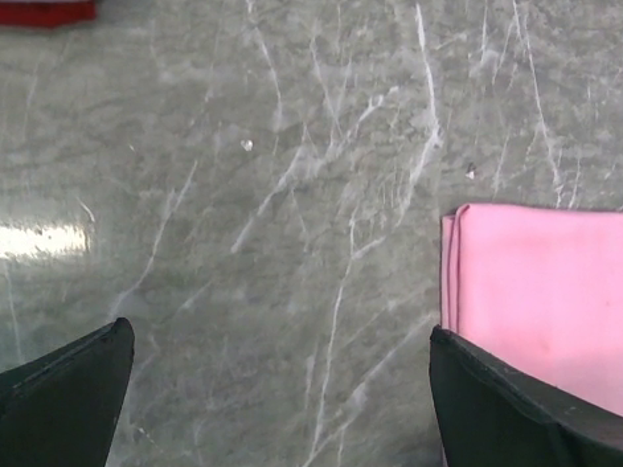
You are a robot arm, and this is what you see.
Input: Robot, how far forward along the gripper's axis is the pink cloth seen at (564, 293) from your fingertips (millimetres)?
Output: 182 millimetres
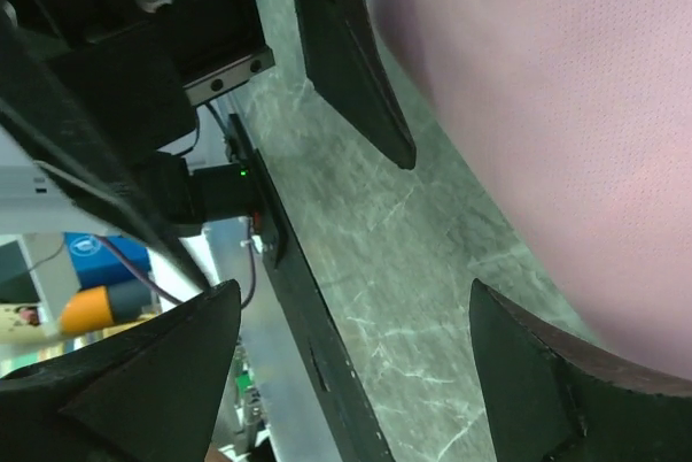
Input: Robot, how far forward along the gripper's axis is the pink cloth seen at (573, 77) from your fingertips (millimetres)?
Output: 51 millimetres
